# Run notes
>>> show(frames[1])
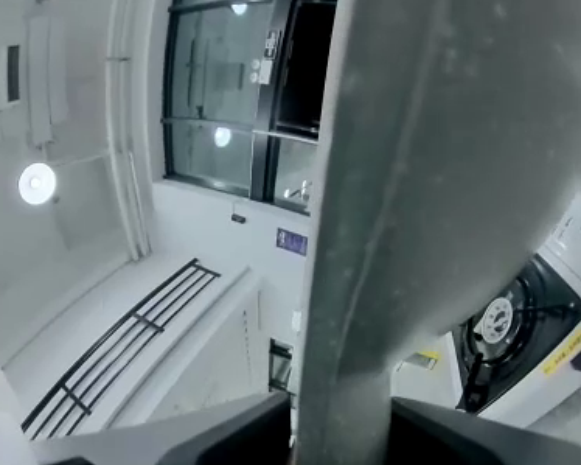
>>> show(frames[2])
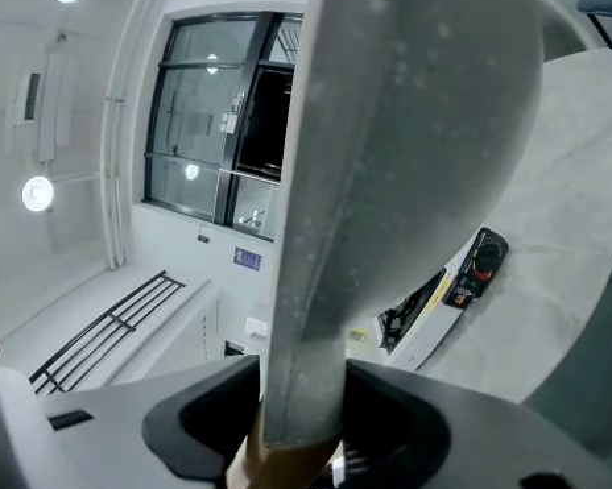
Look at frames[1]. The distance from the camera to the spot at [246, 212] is 3.22 metres.
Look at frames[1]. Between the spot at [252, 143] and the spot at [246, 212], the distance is 0.87 metres.
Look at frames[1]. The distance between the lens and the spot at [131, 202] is 3.63 metres.
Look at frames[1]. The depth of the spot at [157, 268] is 3.68 metres.
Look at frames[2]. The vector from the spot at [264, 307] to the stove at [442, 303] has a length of 3.28 metres.
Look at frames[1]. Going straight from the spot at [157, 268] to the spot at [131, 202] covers 1.14 metres.
